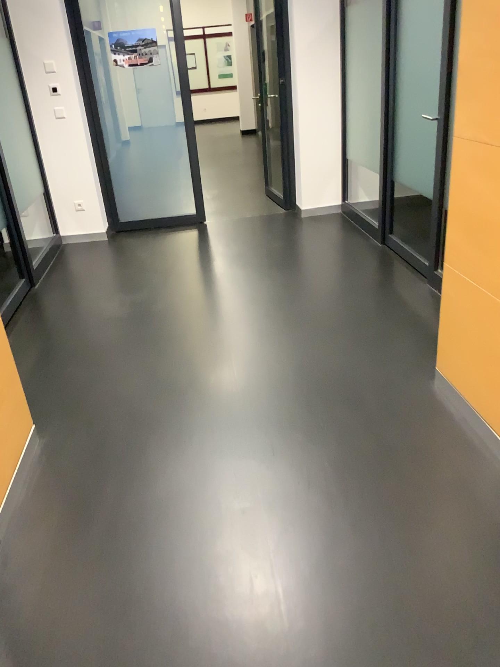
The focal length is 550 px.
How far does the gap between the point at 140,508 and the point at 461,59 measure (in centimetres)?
193

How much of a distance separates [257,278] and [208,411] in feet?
5.40

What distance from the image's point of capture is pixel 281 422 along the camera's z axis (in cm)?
237

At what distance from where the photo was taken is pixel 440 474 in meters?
2.00

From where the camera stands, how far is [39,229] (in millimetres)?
4992

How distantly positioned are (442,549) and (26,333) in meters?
2.73

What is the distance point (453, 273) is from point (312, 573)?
1264mm

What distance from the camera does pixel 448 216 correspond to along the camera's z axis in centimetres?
218

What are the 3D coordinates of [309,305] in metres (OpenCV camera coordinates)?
(0.38, -0.13, 3.44)

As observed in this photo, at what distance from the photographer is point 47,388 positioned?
2811 mm

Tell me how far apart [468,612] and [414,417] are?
923 mm

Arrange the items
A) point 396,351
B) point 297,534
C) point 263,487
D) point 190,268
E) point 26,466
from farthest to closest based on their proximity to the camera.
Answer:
point 190,268 > point 396,351 > point 26,466 > point 263,487 > point 297,534

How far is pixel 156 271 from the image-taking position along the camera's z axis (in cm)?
430

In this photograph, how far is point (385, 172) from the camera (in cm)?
419

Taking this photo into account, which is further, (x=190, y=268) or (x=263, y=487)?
(x=190, y=268)

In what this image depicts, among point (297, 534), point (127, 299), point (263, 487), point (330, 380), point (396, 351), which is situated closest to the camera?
point (297, 534)

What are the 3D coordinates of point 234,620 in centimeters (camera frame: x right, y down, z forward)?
(-4, 82, 154)

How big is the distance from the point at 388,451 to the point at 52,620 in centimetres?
129

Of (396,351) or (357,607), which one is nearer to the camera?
(357,607)

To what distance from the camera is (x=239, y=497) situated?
1968 millimetres

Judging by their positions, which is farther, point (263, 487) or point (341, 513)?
point (263, 487)

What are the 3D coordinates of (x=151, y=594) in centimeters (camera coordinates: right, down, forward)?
(-29, 79, 164)

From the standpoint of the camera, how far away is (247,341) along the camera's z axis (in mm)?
3068
